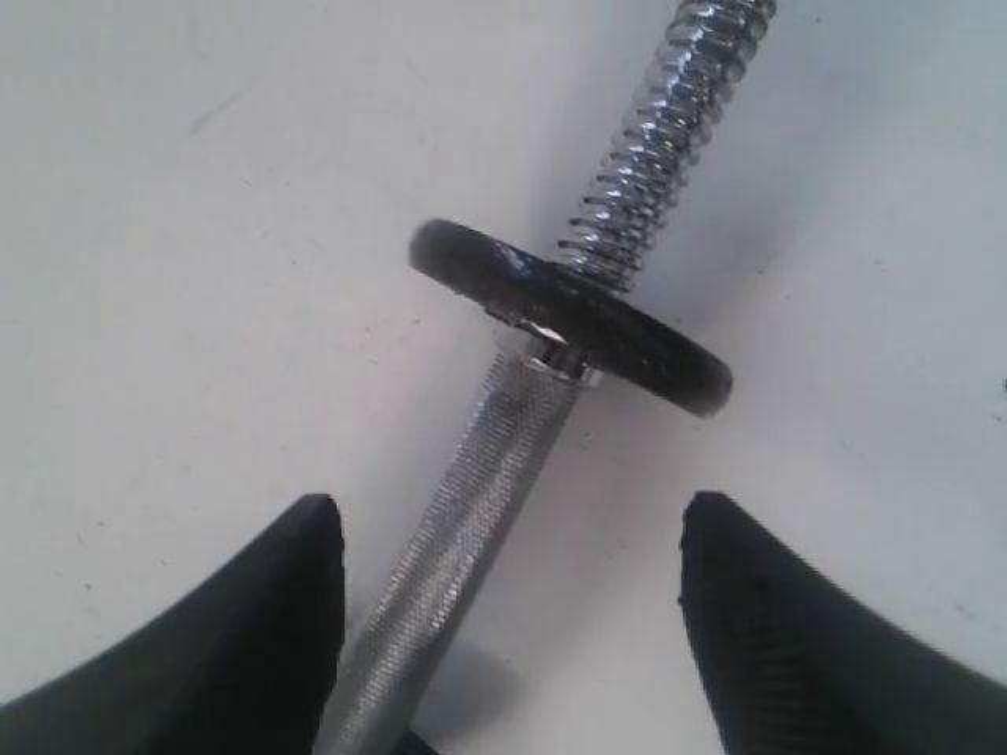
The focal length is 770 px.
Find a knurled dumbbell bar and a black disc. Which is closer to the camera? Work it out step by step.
Knurled dumbbell bar: at (449, 551), depth ≈ 19.2 cm
Black disc: at (630, 337), depth ≈ 16.1 cm
Comparison: 16.1 < 19.2
Closer to the camera: black disc
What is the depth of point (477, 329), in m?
0.255
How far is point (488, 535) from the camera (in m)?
0.194
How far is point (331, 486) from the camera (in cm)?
26.0
